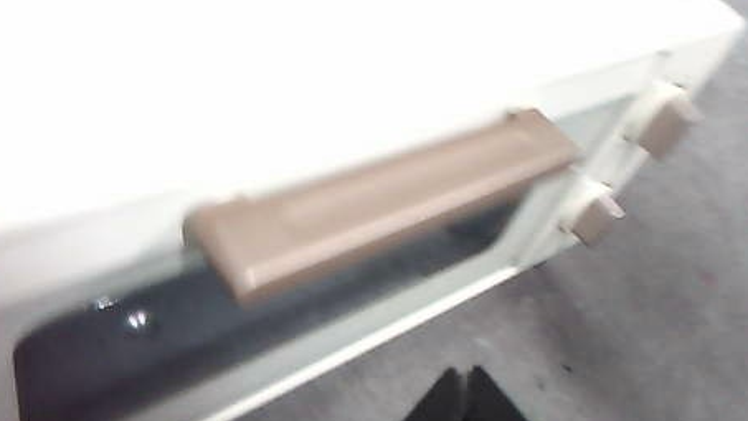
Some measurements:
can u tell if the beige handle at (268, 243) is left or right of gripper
To bring the tool in line with the beige handle, nudge it left.

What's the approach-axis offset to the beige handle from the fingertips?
Projected onto the approach axis, the distance from the fingertips to the beige handle comes to 0.072 m.

